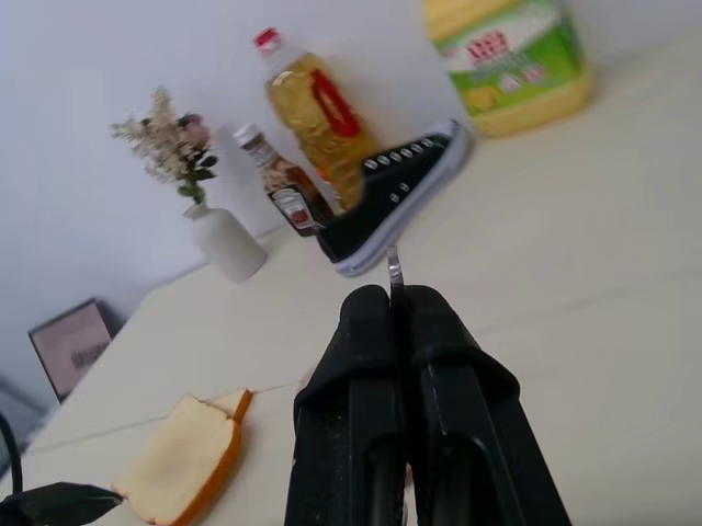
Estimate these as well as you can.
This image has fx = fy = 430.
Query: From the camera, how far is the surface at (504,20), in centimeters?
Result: 46.6 centimeters
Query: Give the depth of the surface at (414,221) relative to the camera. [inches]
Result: 21.4 inches
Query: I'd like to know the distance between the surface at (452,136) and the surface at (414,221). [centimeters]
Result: 13.5 centimeters
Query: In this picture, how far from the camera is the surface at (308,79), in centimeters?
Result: 56.7 centimeters
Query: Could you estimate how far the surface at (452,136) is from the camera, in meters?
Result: 0.575 meters
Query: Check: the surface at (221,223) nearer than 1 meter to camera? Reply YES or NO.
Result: YES
